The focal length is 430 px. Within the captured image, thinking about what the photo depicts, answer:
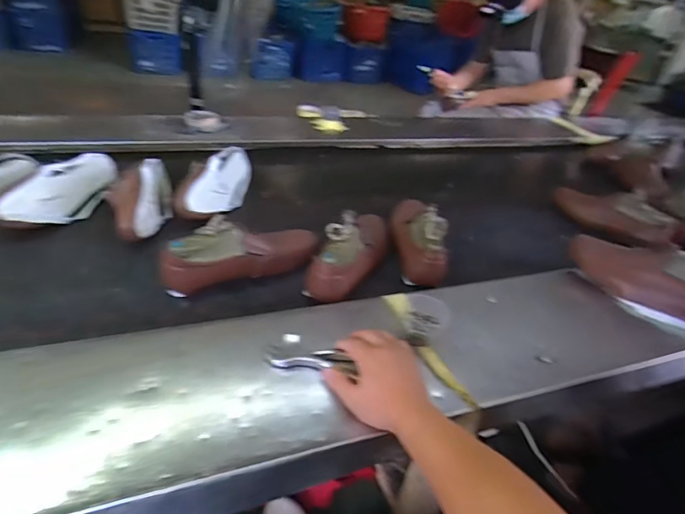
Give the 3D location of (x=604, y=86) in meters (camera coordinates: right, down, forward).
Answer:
(1.187, -0.769, 1.968)

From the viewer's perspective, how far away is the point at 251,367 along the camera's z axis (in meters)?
0.54

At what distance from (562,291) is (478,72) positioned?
143.4cm

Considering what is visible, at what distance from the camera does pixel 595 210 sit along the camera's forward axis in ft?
3.91

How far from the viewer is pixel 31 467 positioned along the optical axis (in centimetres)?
41.8

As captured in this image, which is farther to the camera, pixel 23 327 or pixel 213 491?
pixel 23 327

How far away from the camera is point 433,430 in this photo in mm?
419

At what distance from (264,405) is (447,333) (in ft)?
0.88

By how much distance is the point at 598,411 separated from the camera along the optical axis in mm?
1164

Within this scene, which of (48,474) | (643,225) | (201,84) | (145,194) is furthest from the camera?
(201,84)

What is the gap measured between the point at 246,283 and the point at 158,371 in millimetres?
234

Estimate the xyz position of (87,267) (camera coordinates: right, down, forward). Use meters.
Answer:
(-0.422, 0.018, 0.718)

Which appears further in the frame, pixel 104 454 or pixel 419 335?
pixel 419 335

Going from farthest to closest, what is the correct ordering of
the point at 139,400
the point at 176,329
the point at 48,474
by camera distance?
the point at 176,329
the point at 139,400
the point at 48,474

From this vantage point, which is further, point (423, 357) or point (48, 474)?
point (423, 357)

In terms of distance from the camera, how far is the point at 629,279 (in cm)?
77.4

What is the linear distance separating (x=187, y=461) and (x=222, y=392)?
9.1 cm

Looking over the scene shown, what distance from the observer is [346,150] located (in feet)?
4.27

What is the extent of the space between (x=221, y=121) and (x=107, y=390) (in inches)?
35.94

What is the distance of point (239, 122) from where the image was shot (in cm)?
125.1

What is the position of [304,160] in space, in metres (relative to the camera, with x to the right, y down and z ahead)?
(-0.107, -0.269, 1.218)

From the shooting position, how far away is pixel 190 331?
0.58m

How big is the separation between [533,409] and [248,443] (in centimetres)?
105.5
